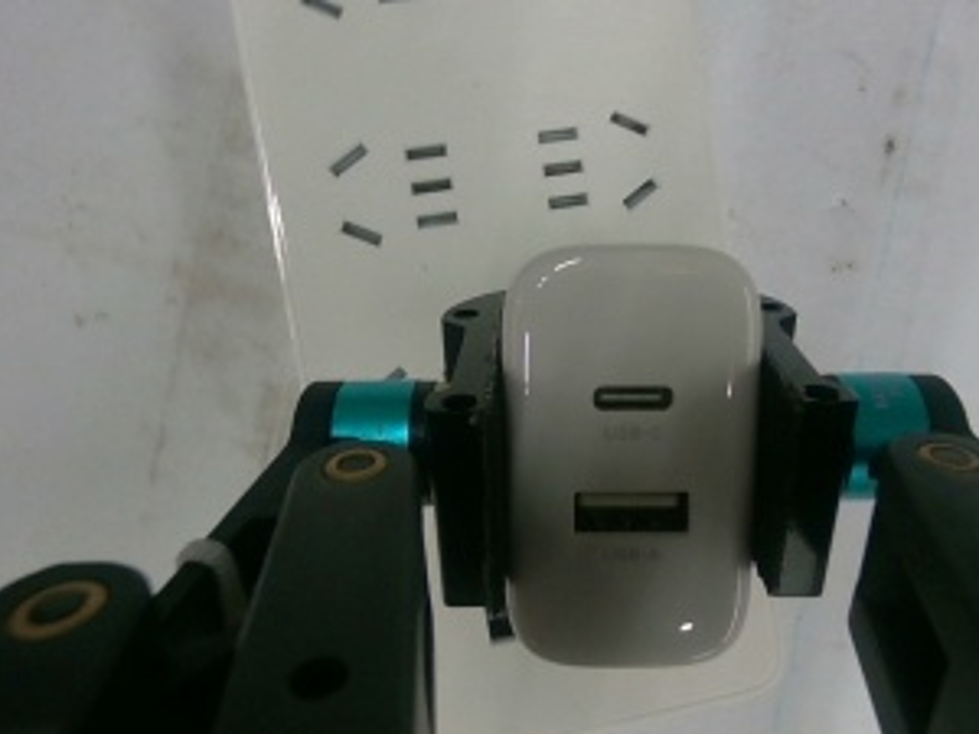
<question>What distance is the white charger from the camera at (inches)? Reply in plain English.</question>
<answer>About 3.7 inches.</answer>
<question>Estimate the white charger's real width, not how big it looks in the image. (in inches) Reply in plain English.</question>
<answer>About 1.3 inches across.</answer>
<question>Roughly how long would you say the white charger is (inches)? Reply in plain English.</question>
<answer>Probably 2.3 inches.</answer>
